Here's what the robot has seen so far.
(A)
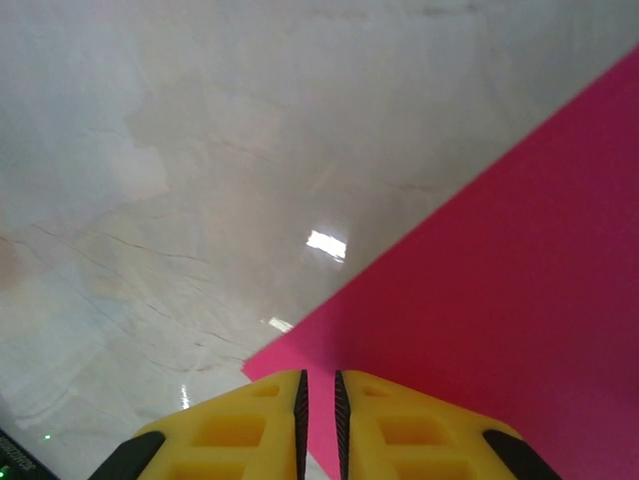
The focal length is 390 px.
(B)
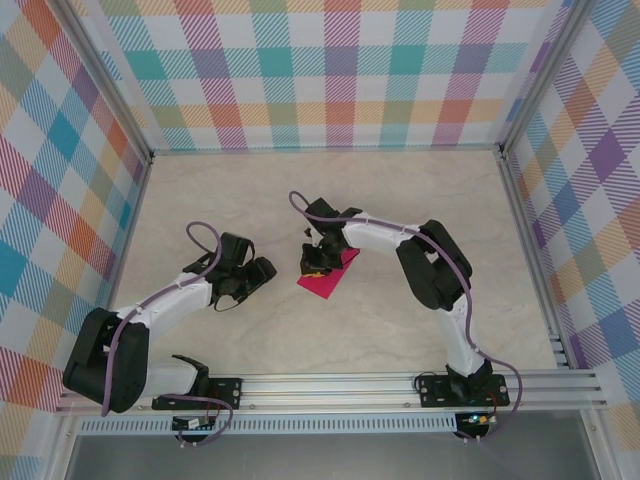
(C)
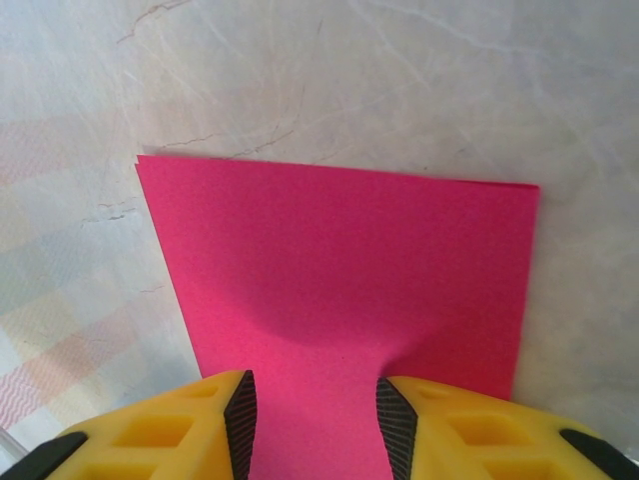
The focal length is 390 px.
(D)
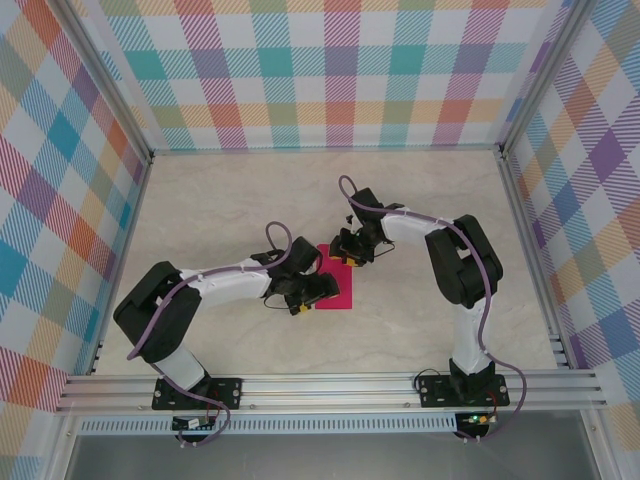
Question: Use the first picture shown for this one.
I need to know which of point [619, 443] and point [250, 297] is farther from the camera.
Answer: point [250, 297]

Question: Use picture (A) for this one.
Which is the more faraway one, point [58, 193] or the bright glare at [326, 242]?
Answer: point [58, 193]

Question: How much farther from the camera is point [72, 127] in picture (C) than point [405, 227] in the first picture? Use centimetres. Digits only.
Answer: 4.3

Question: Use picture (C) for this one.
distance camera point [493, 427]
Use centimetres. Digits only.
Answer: 6.9

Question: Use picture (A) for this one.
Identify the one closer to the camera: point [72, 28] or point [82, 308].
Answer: point [72, 28]

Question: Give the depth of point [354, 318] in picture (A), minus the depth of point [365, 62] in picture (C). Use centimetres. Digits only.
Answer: 2.6

